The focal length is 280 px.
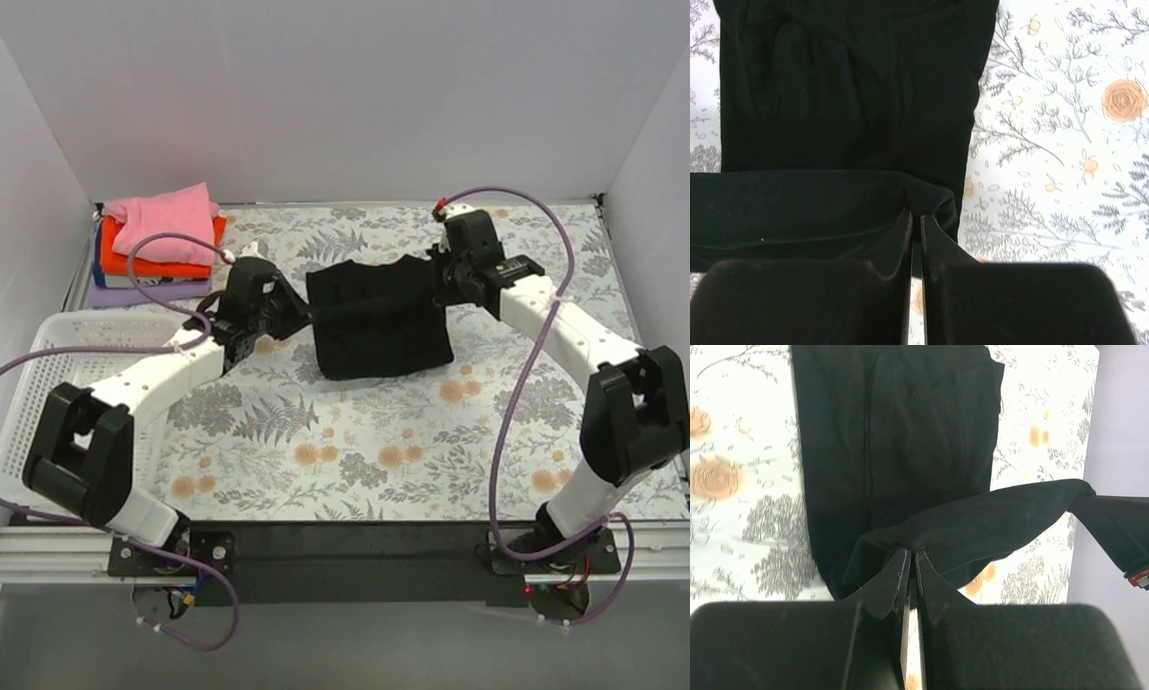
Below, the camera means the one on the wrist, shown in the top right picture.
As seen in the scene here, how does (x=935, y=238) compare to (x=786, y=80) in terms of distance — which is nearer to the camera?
(x=935, y=238)

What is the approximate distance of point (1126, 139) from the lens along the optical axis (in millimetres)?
261

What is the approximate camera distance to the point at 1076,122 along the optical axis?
263 millimetres

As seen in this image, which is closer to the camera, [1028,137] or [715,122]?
[1028,137]

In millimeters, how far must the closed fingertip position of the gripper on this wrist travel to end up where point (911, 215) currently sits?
21

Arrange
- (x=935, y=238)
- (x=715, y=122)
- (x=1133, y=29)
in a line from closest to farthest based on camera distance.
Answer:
(x=935, y=238) < (x=1133, y=29) < (x=715, y=122)

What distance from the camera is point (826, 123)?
272mm

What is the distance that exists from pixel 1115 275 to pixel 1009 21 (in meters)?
0.265

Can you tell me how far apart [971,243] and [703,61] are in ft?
1.088

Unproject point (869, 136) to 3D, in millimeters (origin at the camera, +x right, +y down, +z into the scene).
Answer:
(-48, -37, 268)

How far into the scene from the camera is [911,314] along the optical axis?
0.285ft

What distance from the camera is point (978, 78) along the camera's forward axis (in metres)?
0.261

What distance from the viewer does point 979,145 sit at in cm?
27.3

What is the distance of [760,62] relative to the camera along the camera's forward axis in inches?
10.72

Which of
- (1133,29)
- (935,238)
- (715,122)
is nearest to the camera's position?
(935,238)

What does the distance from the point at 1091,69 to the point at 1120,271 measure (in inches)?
7.75

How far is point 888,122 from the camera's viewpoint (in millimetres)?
267

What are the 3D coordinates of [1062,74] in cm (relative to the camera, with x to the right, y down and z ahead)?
(13.3, -9.4, 26.0)

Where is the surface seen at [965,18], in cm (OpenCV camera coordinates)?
(4.1, -14.3, 25.4)

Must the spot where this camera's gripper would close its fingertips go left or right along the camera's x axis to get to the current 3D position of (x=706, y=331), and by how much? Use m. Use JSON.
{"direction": "left", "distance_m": 0.021}

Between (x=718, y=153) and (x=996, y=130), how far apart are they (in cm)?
28.9

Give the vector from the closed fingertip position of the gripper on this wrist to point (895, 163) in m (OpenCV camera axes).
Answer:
(-0.021, -0.031, 0.121)

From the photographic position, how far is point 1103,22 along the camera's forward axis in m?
0.253

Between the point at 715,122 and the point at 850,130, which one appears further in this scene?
the point at 715,122

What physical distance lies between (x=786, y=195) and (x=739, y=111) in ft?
0.559

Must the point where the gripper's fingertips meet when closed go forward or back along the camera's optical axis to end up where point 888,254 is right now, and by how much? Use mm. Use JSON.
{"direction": "back", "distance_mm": 65}

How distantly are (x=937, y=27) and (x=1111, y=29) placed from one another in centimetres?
15.8
